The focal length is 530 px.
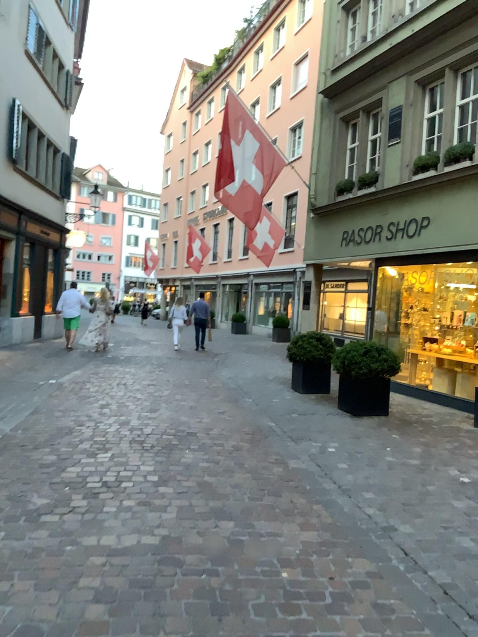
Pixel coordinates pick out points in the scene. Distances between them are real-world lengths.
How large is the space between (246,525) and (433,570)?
3.49ft

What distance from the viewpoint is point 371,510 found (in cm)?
368

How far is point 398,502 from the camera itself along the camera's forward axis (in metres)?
3.84

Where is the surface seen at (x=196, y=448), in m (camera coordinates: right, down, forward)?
(-0.37, 1.21, 4.73)

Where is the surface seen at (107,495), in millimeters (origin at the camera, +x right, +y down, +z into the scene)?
(-864, 1212, 3510)

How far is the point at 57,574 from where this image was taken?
2465mm

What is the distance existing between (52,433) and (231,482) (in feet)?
6.49

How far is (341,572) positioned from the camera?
2.75m

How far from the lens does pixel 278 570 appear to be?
8.89 ft

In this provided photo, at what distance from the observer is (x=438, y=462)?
4785mm

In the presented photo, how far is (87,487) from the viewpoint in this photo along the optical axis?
3.63 meters

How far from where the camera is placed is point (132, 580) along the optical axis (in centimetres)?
246

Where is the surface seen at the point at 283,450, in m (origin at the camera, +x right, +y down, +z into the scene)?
(0.42, 1.27, 4.87)

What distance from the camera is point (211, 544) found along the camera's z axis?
114 inches
